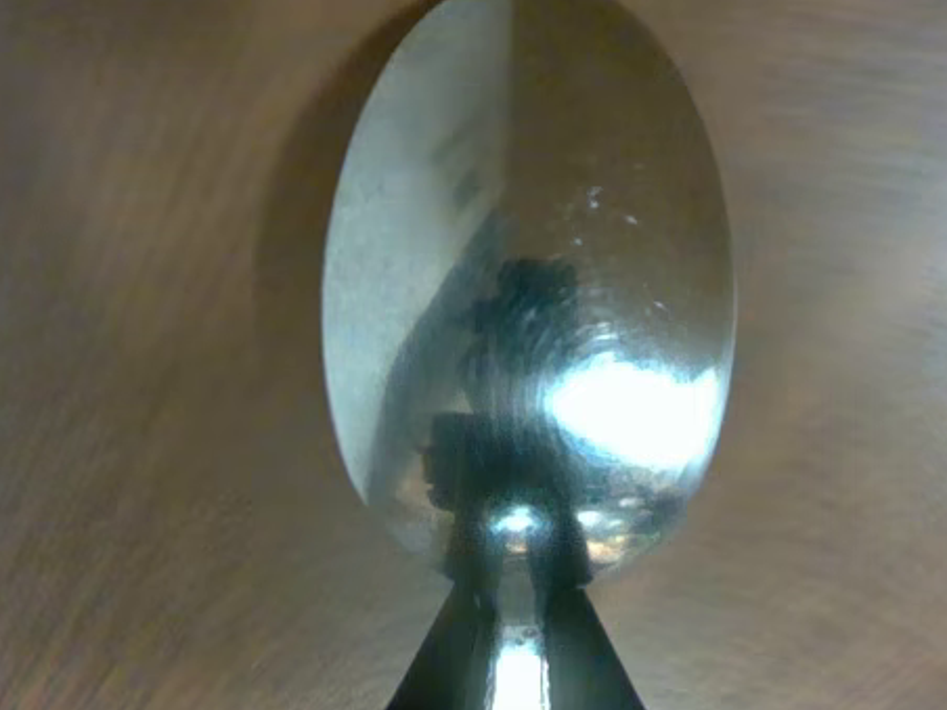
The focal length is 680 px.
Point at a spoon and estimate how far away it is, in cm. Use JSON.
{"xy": [531, 269], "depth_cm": 7.7}
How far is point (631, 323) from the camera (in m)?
0.08
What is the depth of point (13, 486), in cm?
10.5
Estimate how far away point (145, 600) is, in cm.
10.9
